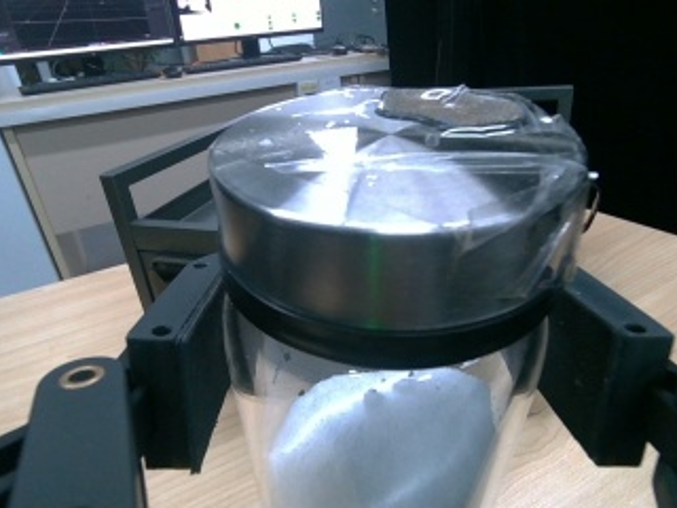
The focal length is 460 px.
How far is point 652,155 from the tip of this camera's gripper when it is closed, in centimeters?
144.2

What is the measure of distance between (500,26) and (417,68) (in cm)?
28.6

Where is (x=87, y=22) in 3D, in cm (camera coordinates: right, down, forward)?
(-92.2, -85.2, 165.5)

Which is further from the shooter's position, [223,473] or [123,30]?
[123,30]

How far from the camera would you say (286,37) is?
2030mm

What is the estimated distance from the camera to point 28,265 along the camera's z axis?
1524 mm

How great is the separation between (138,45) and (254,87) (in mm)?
549

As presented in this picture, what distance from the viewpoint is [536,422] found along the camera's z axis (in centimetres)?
22.7

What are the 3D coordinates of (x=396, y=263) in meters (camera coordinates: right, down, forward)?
(0.008, 0.001, 0.061)

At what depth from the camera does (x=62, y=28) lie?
161.6cm

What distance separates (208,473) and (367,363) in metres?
0.185

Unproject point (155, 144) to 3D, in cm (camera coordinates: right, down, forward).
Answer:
(-63.4, -37.7, 157.4)

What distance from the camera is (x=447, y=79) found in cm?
155.8

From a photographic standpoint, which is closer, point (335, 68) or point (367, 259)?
point (367, 259)

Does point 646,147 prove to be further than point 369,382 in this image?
Yes

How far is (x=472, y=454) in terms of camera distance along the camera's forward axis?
7.7 cm

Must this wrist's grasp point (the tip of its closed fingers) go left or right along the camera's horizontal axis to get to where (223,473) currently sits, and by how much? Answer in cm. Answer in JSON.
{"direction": "left", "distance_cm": 6.2}

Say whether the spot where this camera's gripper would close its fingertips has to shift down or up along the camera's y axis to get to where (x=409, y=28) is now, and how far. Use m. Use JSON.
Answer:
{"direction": "up", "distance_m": 0.758}

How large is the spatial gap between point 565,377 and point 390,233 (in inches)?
2.01

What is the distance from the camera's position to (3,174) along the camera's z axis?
4.581 feet

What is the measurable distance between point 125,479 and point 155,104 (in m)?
1.674

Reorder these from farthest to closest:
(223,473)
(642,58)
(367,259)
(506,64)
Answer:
(506,64) > (642,58) > (223,473) > (367,259)

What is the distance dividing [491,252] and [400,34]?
1666mm

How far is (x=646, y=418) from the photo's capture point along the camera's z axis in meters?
0.074

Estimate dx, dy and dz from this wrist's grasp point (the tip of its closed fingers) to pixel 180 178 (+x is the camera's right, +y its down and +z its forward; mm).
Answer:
(-572, -276, 1517)

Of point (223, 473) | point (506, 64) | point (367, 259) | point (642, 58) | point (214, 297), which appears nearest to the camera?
point (367, 259)

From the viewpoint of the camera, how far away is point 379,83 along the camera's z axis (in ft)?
6.015
